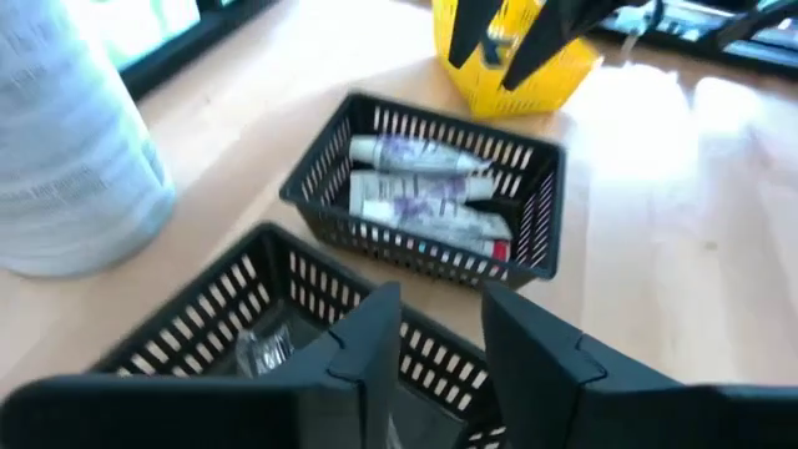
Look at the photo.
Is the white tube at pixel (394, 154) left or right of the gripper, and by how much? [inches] Left by 0.7 inches.
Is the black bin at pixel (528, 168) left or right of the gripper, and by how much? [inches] Right by 3.0 inches.
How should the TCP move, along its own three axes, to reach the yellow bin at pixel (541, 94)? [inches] Right by 4.5 inches, then up by 1.8 inches, then forward by 11.2 inches.
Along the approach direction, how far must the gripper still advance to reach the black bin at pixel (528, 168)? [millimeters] 185 millimeters.
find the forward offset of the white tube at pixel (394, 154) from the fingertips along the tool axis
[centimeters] 19.1 centimeters.
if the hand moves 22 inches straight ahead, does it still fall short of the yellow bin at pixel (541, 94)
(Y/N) N.
